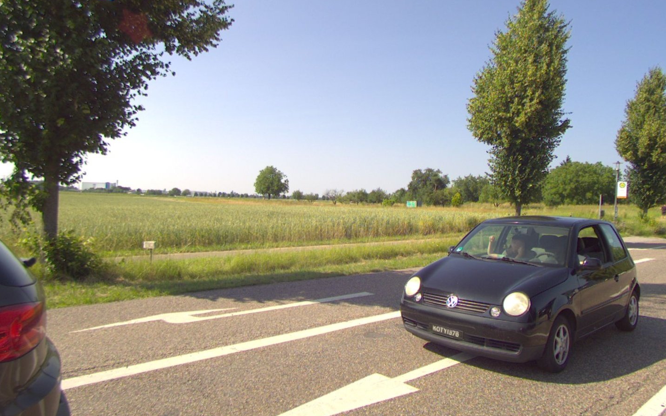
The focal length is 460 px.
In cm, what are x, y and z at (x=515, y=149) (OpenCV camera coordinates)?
(798, -248, 2074)

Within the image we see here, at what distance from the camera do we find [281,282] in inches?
358

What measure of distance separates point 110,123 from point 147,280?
320cm

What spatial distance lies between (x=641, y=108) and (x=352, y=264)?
3178cm

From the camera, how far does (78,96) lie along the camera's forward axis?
27.4ft

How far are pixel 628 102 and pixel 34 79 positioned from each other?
3945cm

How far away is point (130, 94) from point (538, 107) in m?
16.6

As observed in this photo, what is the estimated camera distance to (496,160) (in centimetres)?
2201

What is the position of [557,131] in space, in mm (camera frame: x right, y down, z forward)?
(10201, -3331, 21527)

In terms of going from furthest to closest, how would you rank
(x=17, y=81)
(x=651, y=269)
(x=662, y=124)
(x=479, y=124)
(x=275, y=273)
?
(x=662, y=124) → (x=479, y=124) → (x=651, y=269) → (x=275, y=273) → (x=17, y=81)

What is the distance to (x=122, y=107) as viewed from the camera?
8722mm

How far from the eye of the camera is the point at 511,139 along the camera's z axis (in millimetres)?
20379

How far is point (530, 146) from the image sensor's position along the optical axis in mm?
20742

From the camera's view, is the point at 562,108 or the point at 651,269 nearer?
the point at 651,269

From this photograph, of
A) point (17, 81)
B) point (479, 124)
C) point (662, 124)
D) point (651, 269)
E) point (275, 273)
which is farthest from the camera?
point (662, 124)

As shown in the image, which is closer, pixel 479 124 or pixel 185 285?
pixel 185 285

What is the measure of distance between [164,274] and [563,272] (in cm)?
817

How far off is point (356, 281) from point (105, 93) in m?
6.04

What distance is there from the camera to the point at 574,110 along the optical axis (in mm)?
19645

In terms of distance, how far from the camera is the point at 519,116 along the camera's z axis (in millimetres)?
19654

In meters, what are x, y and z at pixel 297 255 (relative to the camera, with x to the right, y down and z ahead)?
(-1.00, 1.29, 12.94)

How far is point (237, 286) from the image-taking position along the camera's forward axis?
8724 millimetres
